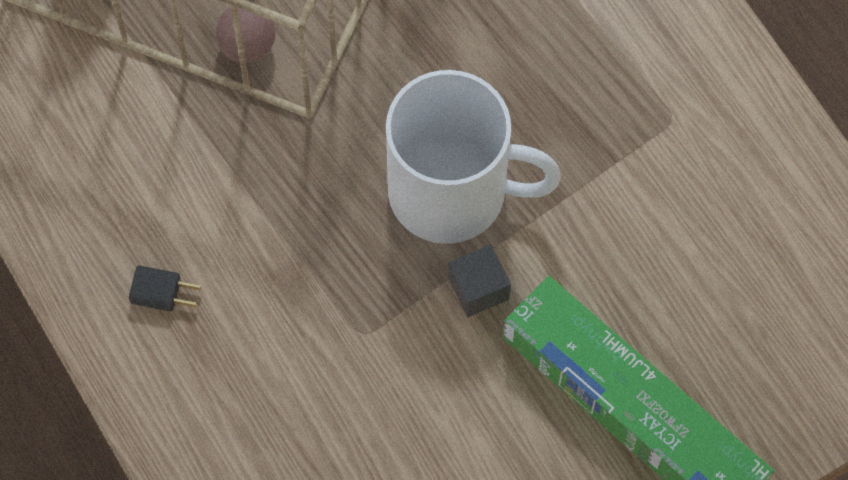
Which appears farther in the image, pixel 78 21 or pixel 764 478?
pixel 78 21

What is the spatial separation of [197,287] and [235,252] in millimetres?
40

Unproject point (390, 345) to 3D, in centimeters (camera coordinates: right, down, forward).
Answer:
(-2.3, 7.2, 157.5)

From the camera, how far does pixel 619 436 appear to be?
1.543 meters

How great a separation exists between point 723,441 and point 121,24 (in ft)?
1.674

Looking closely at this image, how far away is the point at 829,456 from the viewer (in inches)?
60.96

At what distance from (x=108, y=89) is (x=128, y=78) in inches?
0.64

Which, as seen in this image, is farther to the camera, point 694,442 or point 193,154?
point 193,154

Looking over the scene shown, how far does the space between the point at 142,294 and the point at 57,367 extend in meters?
0.933

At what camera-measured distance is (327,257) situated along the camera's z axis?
159.7 cm

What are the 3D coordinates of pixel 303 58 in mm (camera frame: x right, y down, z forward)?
(-81, -122, 1540)

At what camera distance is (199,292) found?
5.210 ft

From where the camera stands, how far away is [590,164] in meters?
1.622

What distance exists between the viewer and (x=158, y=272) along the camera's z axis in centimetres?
157.7

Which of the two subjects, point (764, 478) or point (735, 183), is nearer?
point (764, 478)

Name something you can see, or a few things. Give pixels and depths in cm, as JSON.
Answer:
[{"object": "cube", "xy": [479, 280], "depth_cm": 155.7}, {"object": "mug", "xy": [454, 146], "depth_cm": 162.3}]

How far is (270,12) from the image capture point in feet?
4.917

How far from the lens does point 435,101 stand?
1.566 m
